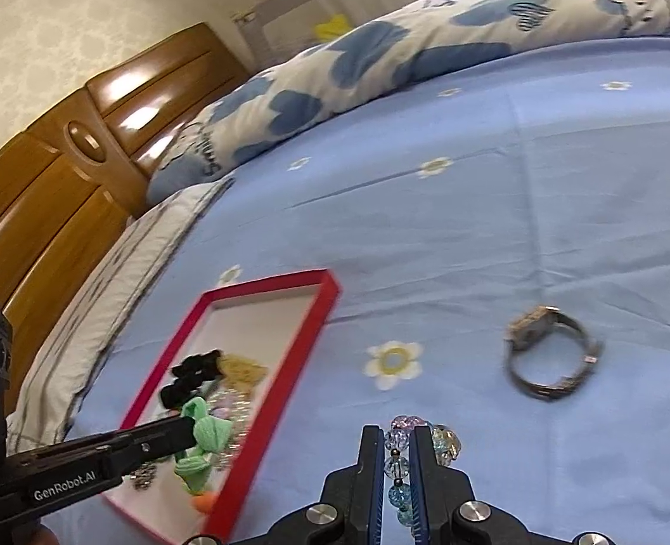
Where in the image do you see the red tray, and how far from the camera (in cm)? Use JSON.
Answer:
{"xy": [289, 370], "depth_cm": 31.7}

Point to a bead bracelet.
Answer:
[399,465]

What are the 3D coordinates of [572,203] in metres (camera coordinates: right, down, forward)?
(0.215, -0.072, 0.312)

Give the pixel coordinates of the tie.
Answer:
[210,434]

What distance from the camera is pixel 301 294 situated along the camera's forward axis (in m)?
0.42

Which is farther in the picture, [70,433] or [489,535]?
[70,433]

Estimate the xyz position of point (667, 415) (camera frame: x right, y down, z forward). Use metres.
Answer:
(0.182, 0.072, 0.146)

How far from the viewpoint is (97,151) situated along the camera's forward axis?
3.517 feet

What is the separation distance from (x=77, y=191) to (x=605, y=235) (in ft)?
4.18

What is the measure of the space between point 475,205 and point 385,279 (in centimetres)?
12.5

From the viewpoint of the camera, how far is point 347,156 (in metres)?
0.67

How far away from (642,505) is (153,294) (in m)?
0.77

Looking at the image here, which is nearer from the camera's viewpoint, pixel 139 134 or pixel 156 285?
pixel 156 285

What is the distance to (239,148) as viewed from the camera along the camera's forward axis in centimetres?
97.8

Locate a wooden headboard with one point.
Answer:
[23,205]

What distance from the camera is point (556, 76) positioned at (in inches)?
21.94

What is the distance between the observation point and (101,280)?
796mm

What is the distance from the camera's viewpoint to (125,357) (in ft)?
1.87

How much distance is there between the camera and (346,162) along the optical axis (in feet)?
2.12

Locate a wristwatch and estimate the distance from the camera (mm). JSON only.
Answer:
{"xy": [551, 355], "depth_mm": 221}

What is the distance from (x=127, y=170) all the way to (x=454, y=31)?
41.17 inches

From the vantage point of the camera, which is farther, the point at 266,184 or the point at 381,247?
the point at 266,184
